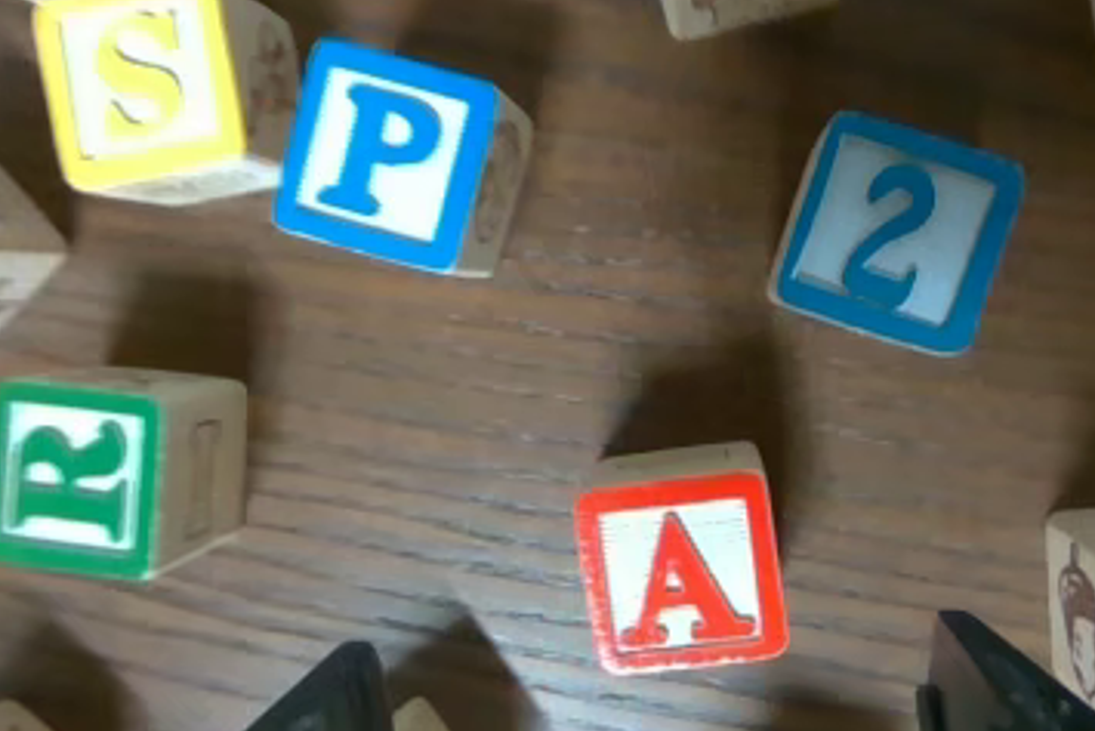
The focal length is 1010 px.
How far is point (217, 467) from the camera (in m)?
0.177
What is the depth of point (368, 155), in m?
0.153
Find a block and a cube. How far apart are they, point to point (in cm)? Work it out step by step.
Block: pixel (905, 205), depth ~ 14.6 cm
Cube: pixel (411, 137), depth ~ 15.2 cm
Offset in the image plane ~ 7.4 cm
Depth offset = 15.2 - 14.6 = 0.6 cm
Straight-line distance = sqrt(offset in the image plane**2 + depth offset**2) = sqrt(7.4**2 + 0.6**2) = 7.4 cm
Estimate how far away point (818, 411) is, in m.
0.179
